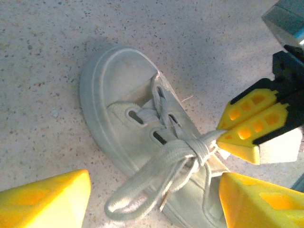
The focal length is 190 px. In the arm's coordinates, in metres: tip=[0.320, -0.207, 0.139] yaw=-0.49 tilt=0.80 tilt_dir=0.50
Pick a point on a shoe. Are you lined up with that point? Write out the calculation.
Shoe: at (118, 90)
Spot straight below the gripper: (98, 161)
Gap right in the image ≈ 0.005 m
Gap up in the image ≈ 0.069 m
Image right, in the arm's axes = (cos(yaw), sin(yaw)) = (cos(-0.49), sin(-0.49)) = (0.882, -0.471)
Image up, in the arm's axes = (-sin(yaw), cos(yaw)) = (0.471, 0.882)
Move = gap right × image right + gap up × image up = 0.005 × (0.882, -0.471) + 0.069 × (0.471, 0.882) = (0.037, 0.059) m
Target = tip + move = (0.320, -0.207) + (0.037, 0.059) = (0.357, -0.148) m
Length of the move = √(0.037² + 0.059²) = 0.070 m
Lined up (within 0.02 m)? 0.070 ≥ 0.02, so no
